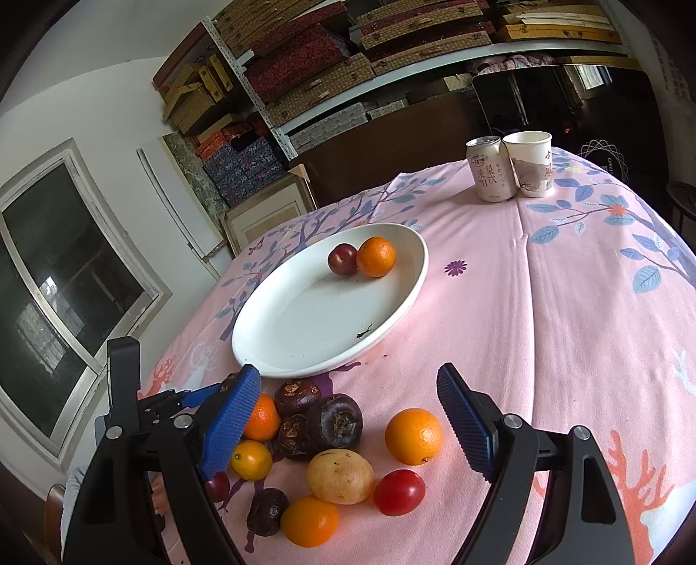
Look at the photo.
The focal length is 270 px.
The big orange seen at x=375, y=257 less wide than 3 centimeters? Yes or no? no
Which is more close to camera, the red tomato seen at x=399, y=491 or the big orange seen at x=375, y=257? red tomato
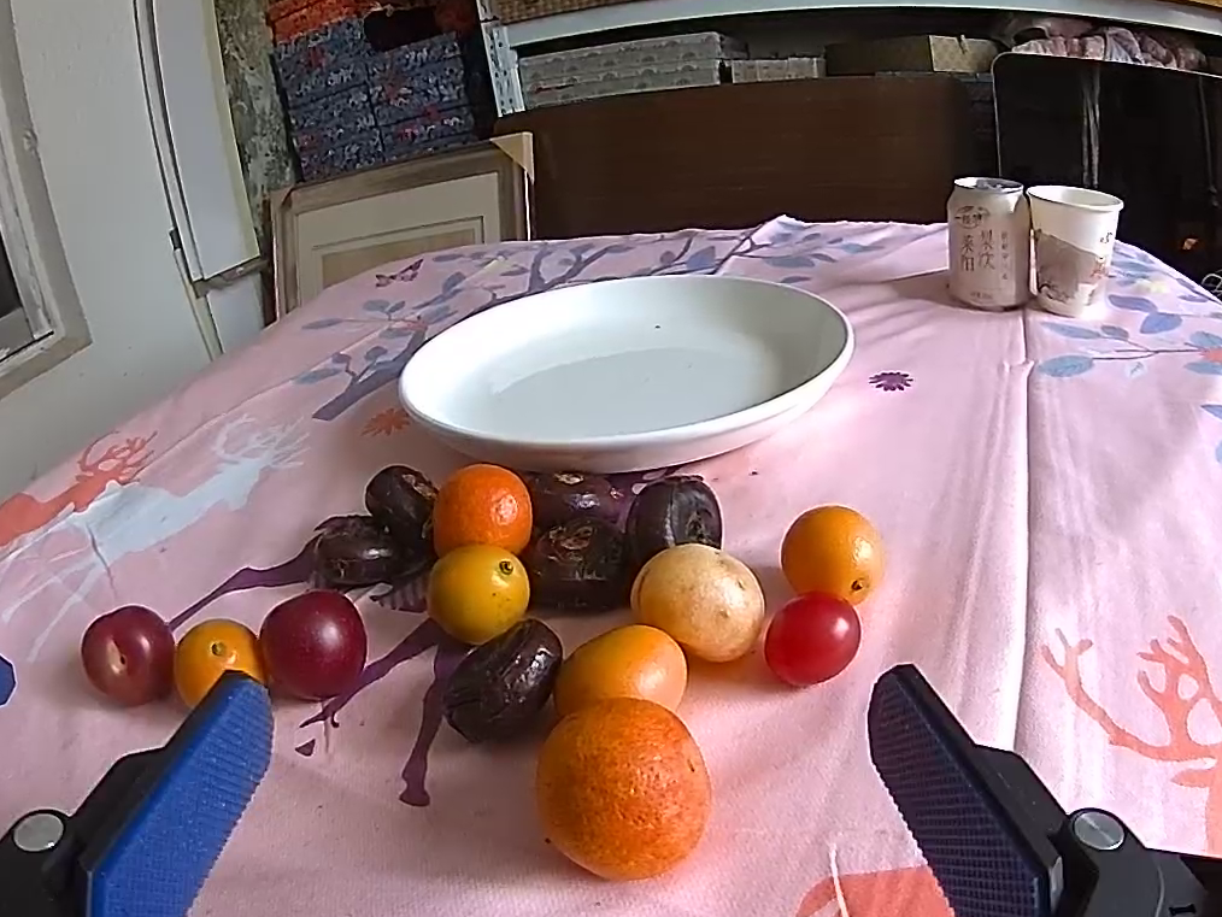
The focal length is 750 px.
Which is more close to camera, the dark fruit seen at x=498, y=686 or the big orange seen at x=618, y=773? big orange
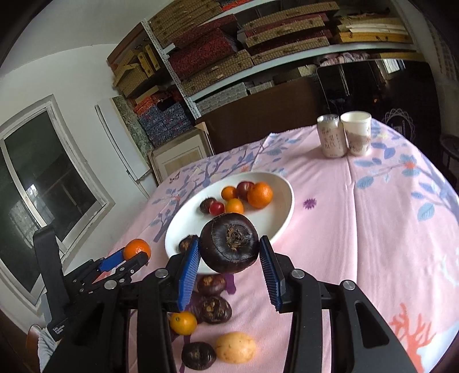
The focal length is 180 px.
Which is more close to camera, the pale yellow fruit seen at x=236, y=347 or the white plate? pale yellow fruit
